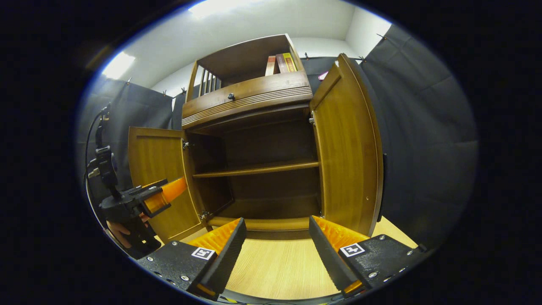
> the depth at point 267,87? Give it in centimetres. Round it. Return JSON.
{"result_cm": 49}
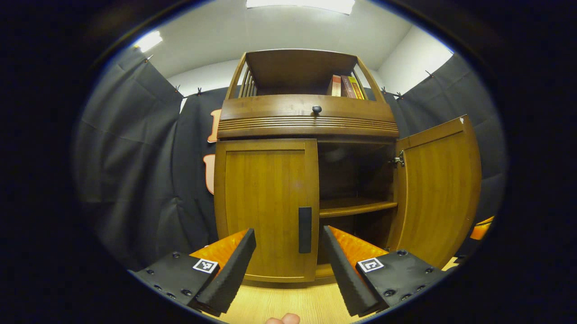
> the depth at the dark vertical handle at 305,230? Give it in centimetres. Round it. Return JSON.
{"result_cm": 29}
